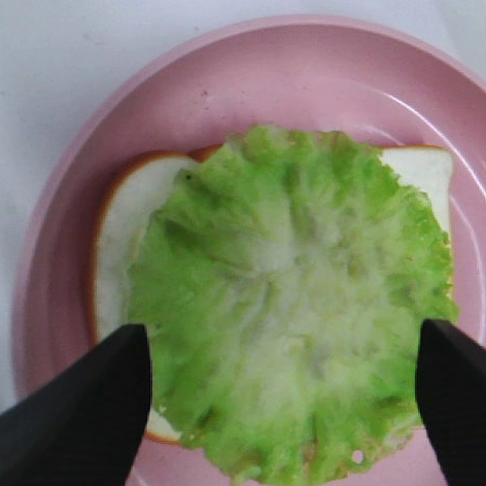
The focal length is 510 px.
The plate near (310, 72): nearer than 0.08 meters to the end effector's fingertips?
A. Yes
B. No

B

